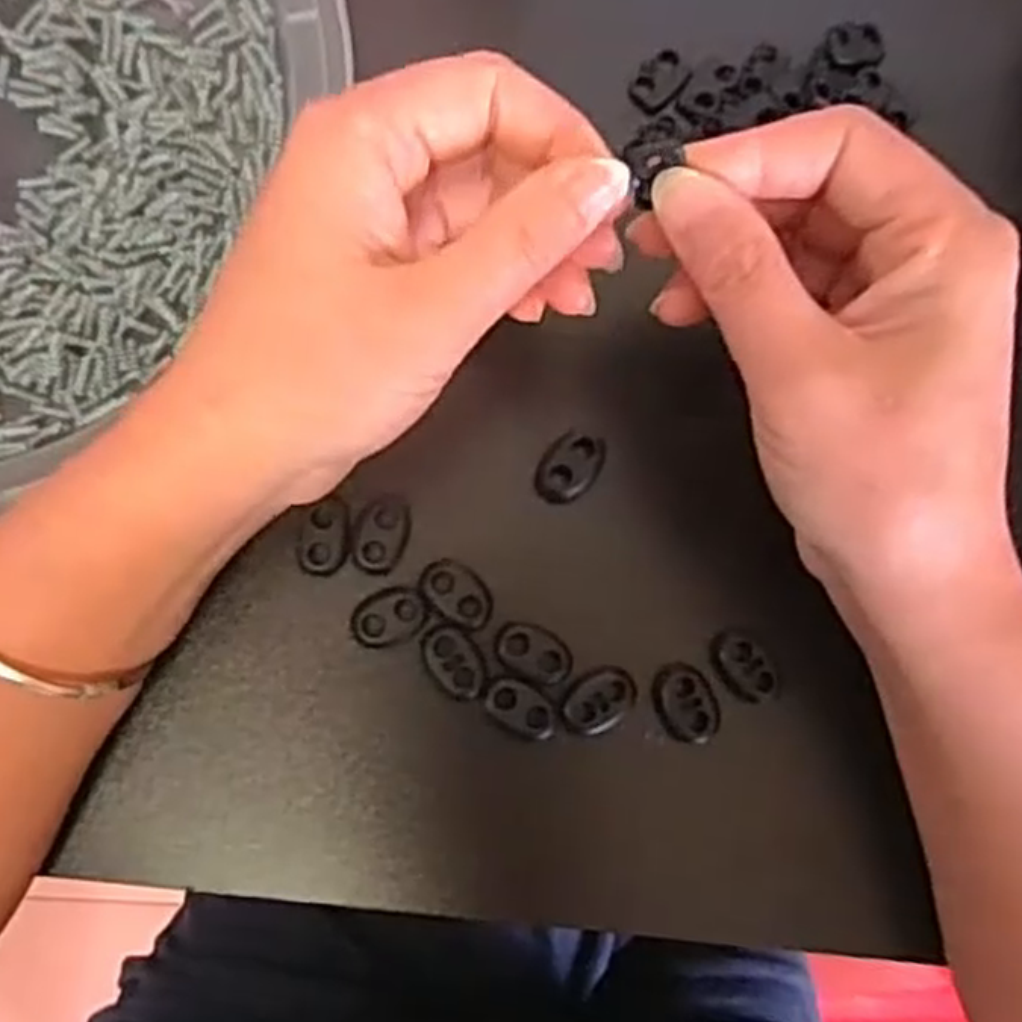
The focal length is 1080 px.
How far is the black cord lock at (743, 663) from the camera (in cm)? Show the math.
Edges: (721, 631), (765, 701)
Real size ≈ 2.4 cm
Size in the image = √((765 - 721)² + (701 - 631)²) = 83 px
Distance = focal length · real size / size in the image = 1080 · 2.4 / 83 = 31.2 cm
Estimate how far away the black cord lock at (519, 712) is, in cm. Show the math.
Edges: (488, 687), (554, 733)
Real size ≈ 2.3 cm
Size in the image = √((554 - 488)² + (733 - 687)²) = 80 px
Distance = focal length · real size / size in the image = 1080 · 2.3 / 80 = 31.1 cm
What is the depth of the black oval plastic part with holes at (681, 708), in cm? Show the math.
Edges: (684, 663), (684, 743)
Real size ≈ 2.3 cm
Size in the image = 743 - 663 = 80 px
Distance = focal length · real size / size in the image = 1080 · 2.3 / 80 = 31.1 cm
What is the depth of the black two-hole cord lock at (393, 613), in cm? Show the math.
Edges: (350, 616), (428, 616)
Real size ≈ 2.2 cm
Size in the image = 428 - 350 = 78 px
Distance = focal length · real size / size in the image = 1080 · 2.2 / 78 = 30.5 cm
